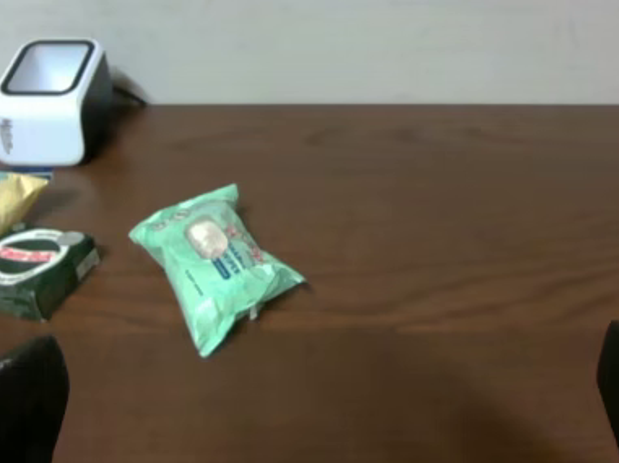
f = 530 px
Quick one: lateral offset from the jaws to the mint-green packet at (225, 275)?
Should be 5.8 centimetres left.

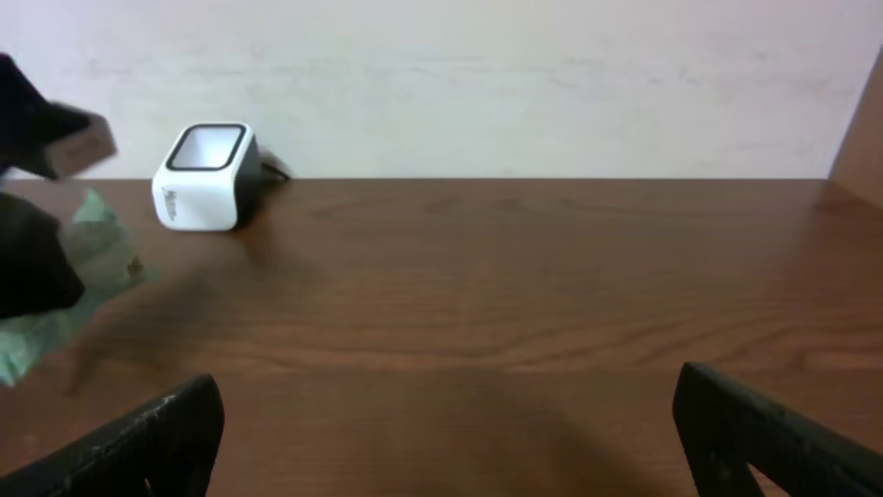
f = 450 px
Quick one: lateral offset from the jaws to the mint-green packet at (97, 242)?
Should be 22.9 centimetres left.

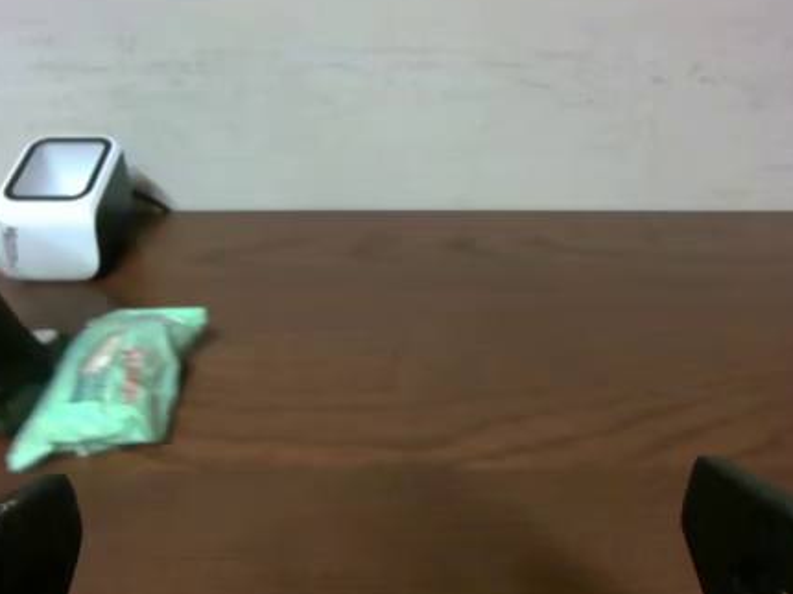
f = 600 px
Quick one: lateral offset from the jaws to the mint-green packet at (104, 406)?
Should be 14.4 centimetres left.

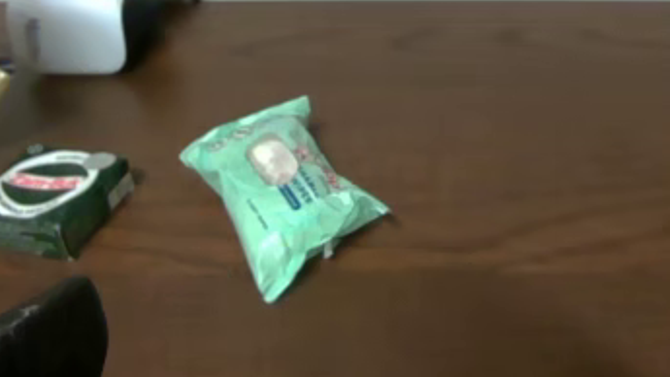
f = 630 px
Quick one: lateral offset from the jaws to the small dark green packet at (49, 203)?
Should be 18.6 centimetres left.

